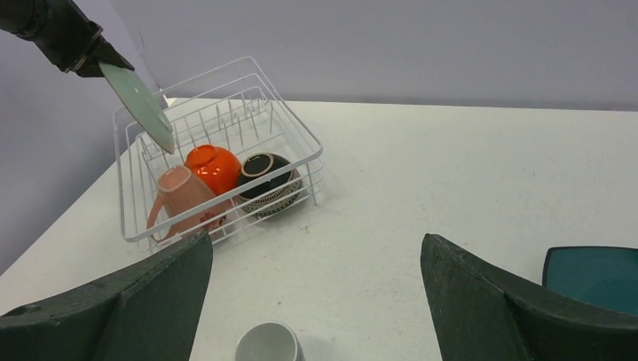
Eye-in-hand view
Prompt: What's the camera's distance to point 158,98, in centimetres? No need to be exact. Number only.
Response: 104

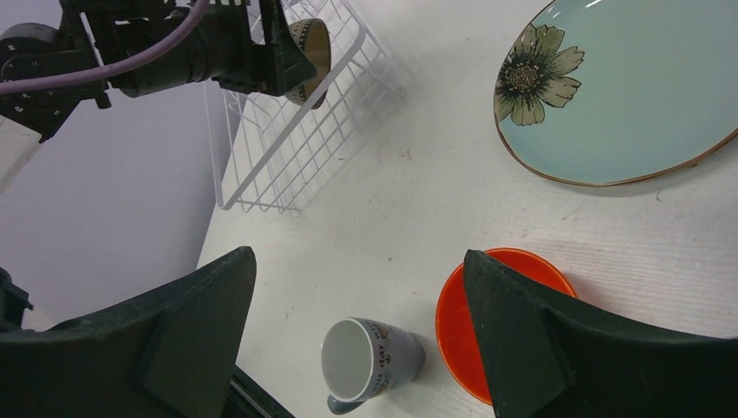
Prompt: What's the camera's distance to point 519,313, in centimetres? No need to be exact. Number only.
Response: 10

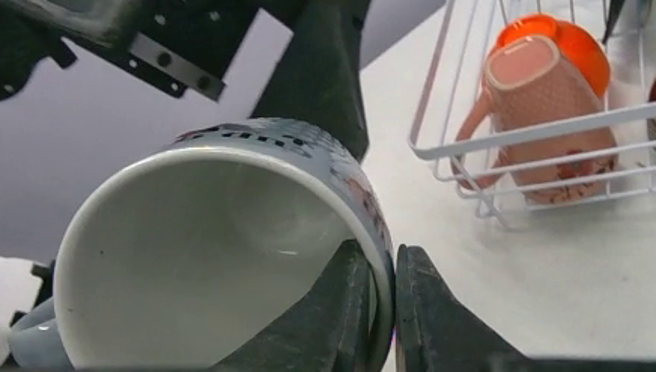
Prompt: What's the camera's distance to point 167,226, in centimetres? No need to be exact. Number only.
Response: 15

